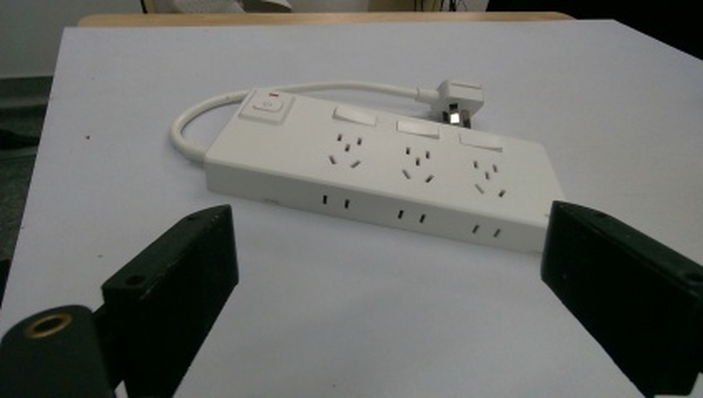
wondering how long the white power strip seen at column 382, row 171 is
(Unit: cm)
Probably 25.5 centimetres.
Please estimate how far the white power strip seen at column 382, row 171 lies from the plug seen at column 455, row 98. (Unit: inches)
About 4.4 inches, straight-line.
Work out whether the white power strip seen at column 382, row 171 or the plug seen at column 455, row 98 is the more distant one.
The plug is deeper.
